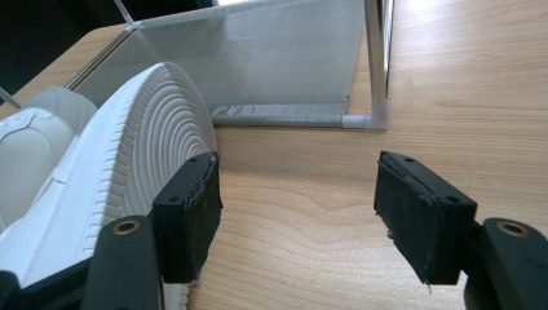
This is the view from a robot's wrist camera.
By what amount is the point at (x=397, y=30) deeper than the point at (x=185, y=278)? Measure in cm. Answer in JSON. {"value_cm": 23.4}
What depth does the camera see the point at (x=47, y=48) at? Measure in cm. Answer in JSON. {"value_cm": 117.1}
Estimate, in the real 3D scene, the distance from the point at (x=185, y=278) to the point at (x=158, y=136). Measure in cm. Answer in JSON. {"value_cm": 11.7}
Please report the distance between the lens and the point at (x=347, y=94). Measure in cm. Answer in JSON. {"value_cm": 26.2}
